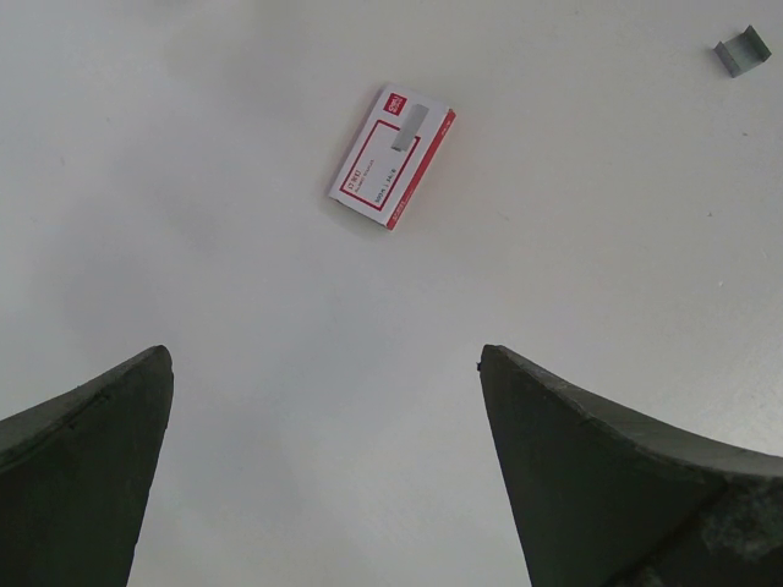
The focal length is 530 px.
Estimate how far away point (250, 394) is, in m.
0.31
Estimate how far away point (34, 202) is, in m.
0.37
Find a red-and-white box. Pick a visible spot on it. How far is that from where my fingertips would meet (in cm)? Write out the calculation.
Where the fingertips would meet: pixel (325, 359), depth: about 14.9 cm
Red-and-white box: pixel (406, 127), depth: about 27.8 cm
Ahead = object depth - fingertip depth = 27.8 - 14.9 = 12.9 cm
Right of the fingertips: about 4.1 cm
Down from the fingertips: about -10.7 cm
Total distance = sqrt(ahead^2 + right^2 + down^2) = sqrt(12.9^2 + 4.1^2 + (-10.7)^2) = 17.3 cm
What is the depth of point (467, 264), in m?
0.27
